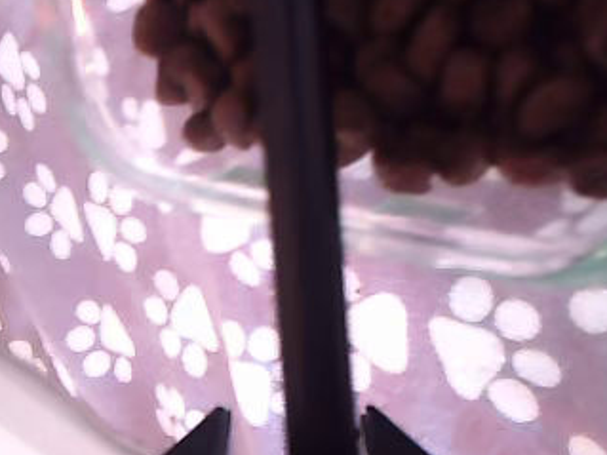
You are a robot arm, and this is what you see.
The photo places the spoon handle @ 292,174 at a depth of 4 in.
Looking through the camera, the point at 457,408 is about 8 in away.
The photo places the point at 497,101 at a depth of 4 in.
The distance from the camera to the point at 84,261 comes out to 12 in.
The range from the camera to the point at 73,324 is 12 in.
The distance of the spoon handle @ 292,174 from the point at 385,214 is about 1 in.
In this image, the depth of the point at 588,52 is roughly 4 in.
